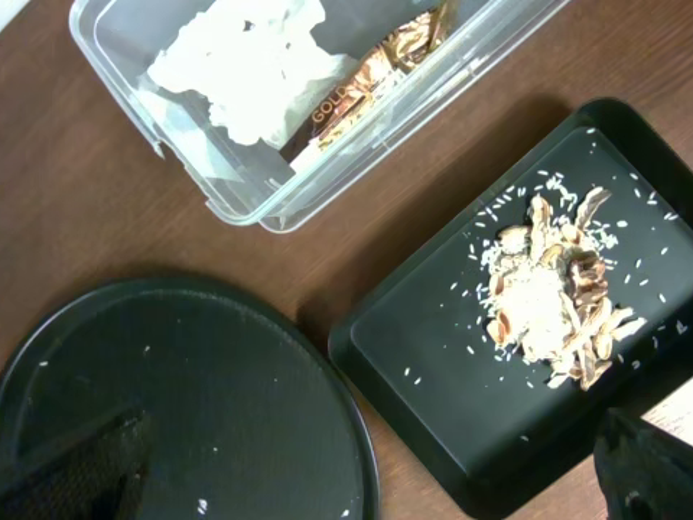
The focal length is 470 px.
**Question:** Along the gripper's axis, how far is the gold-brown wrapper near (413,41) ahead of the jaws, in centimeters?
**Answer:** Close to 30.0 cm.

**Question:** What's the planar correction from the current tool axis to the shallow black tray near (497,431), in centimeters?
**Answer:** The gripper should go 9.9 cm right and 20.5 cm down.

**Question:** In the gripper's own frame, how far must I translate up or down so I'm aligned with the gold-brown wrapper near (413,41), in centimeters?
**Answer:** The up/down offset of the gold-brown wrapper near (413,41) from the tool axis, in the tool frame, is 7.4 cm up.

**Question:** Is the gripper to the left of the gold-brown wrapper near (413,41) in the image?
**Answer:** yes

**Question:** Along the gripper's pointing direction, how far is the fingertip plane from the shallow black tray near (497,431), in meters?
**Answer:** 0.207 m.

